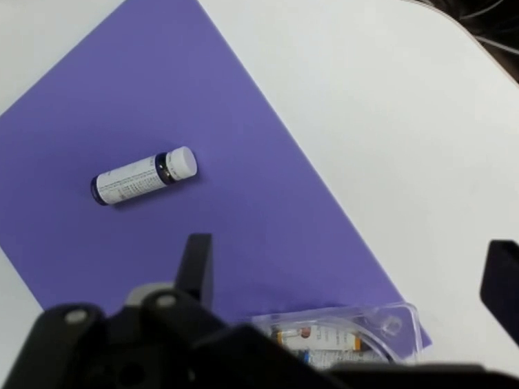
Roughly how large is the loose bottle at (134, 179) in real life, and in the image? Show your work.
Actual size ≈ 8.1 cm
Edge pixels: (93, 194), (195, 159)
Apparent size = √((195 - 93)² + (194 - 159)²) = 108 px
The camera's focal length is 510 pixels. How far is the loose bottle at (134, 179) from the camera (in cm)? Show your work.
Distance from the camera = focal length · actual size / apparent size = 510 · 8.1 / 108 = 38.2 cm
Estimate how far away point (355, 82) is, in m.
0.341
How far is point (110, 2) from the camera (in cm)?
37.2
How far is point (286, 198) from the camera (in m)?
0.364
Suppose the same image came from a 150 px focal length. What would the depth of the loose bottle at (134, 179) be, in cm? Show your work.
Distance from the camera = focal length · actual size / apparent size = 150 · 8.1 / 108 = 11.2 cm
